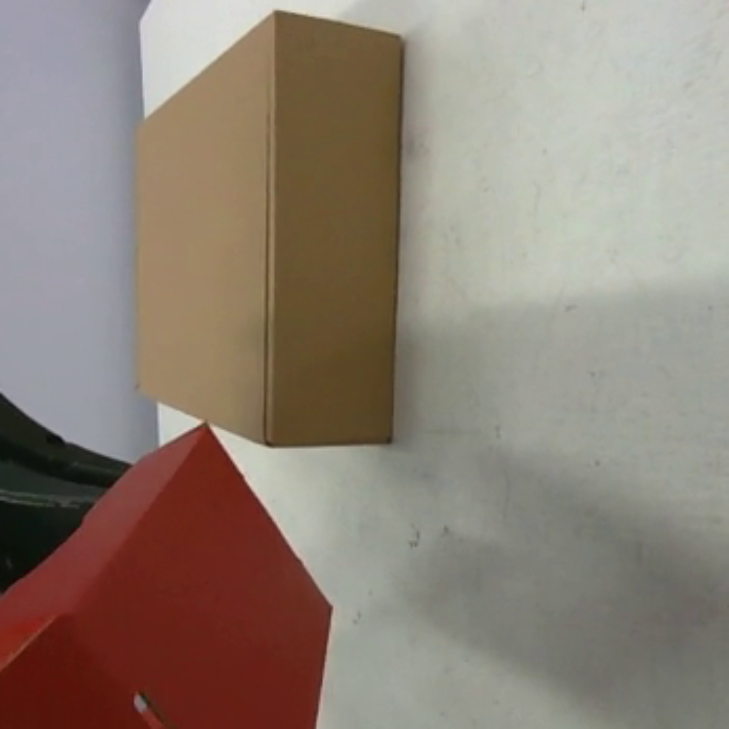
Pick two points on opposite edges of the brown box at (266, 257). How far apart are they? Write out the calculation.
Real size ≈ 17.8 cm
Edges: (262, 440), (272, 15)
Size in the image = √((272 − 262)² + (440 − 15)²) = 425 px
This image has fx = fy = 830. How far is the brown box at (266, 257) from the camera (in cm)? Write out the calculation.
Depth = focal length × real size / size in the image = 830 × 17.8 / 425 = 34.8 cm
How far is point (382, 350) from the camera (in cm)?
38.2
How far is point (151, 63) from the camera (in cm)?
78.4
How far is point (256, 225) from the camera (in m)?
0.362
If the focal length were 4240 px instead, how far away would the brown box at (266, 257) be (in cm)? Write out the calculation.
Depth = focal length × real size / size in the image = 4240 × 17.8 / 425 = 177.6 cm
